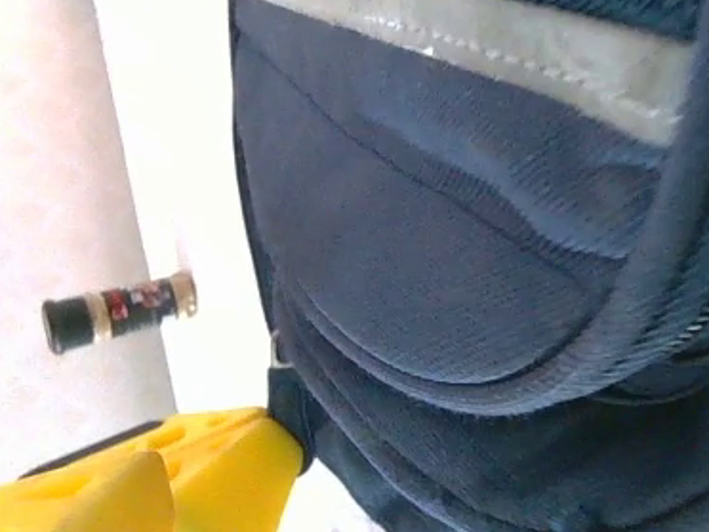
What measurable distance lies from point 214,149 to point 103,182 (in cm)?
30.8

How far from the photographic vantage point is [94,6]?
31.78 inches

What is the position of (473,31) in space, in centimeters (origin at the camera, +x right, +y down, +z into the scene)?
(1.5, -3.0, 9.3)

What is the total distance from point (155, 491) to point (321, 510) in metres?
0.395

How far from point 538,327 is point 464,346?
0.58 inches

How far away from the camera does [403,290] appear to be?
0.114m

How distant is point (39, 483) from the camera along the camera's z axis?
0.288ft

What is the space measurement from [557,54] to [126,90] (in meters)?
0.663

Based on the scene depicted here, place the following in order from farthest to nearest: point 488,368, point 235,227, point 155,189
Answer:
point 155,189, point 235,227, point 488,368

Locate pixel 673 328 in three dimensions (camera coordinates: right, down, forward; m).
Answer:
(0.032, 0.006, 0.073)

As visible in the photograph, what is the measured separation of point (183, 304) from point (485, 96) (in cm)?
54.7

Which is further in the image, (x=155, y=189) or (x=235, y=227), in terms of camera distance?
(x=155, y=189)

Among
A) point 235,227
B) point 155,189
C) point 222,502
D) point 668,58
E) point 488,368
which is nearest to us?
point 668,58

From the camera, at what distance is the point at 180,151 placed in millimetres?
584

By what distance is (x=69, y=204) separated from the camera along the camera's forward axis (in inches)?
30.38

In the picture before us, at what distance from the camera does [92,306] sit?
588mm

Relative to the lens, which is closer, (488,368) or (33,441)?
(488,368)

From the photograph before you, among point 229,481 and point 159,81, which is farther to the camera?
point 159,81

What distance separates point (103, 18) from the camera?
2.346 feet

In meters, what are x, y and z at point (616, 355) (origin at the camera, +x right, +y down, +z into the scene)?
(0.028, 0.009, 0.077)

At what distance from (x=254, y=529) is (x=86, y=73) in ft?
2.323

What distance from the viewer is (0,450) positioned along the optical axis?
0.720 metres

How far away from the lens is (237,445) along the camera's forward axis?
18.9 cm
